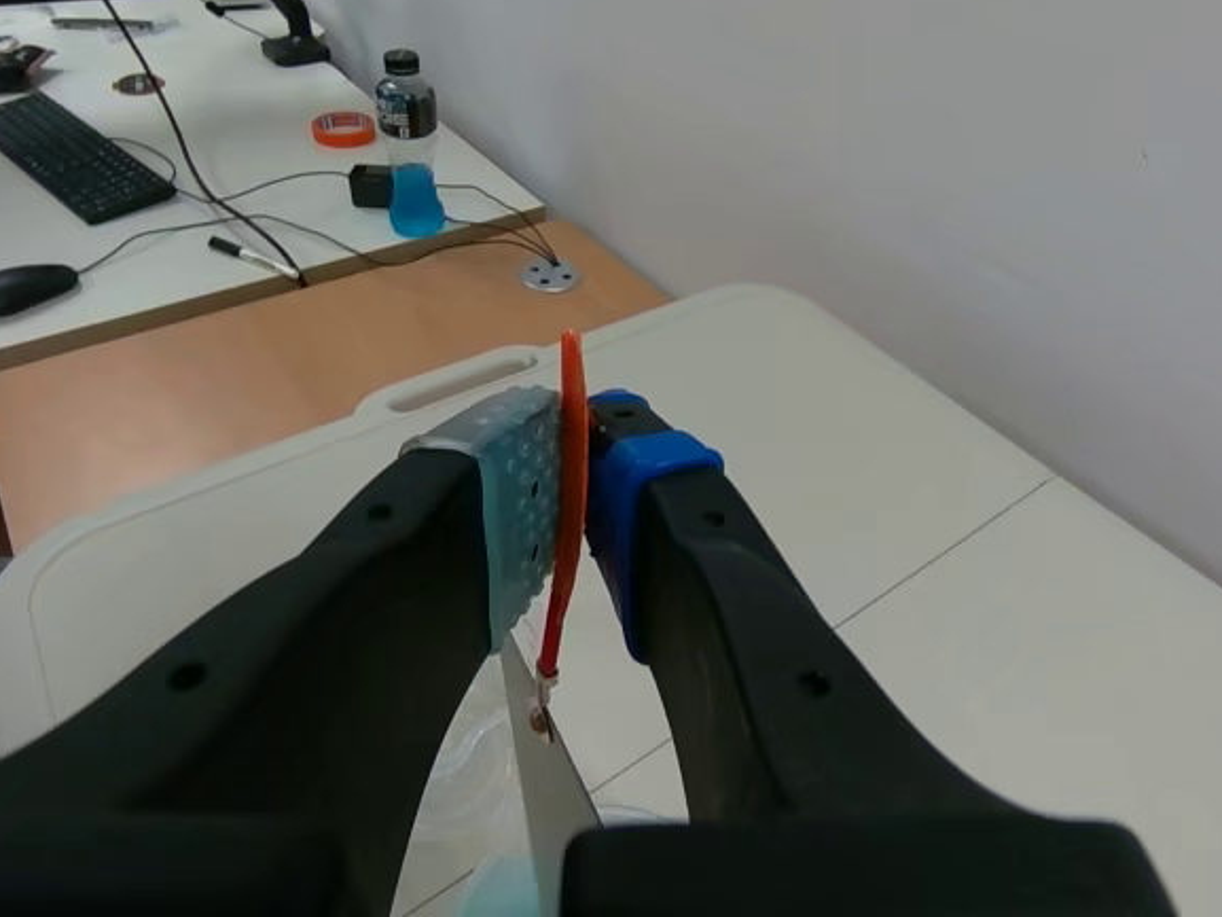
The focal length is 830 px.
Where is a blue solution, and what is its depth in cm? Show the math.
Pixel: (416, 208)
Opposite edges: (417, 164), (417, 236)
Apparent span = 236 - 164 = 72 px
True span ~ 9.1 cm
Depth = focal length * true span / apparent span = 830 * 9.1 / 72 = 104.9 cm
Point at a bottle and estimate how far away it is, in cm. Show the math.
Pixel: (407, 100)
Opposite edges: (401, 49), (417, 237)
Apparent span = sqrt((417 - 401)**2 + (237 - 49)**2) = 189 px
True span ~ 22.8 cm
Depth = focal length * true span / apparent span = 830 * 22.8 / 189 = 100.1 cm
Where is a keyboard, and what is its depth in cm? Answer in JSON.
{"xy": [34, 132], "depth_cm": 117.1}
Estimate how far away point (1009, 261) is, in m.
0.653
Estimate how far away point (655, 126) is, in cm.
94.2
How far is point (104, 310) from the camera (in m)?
0.899
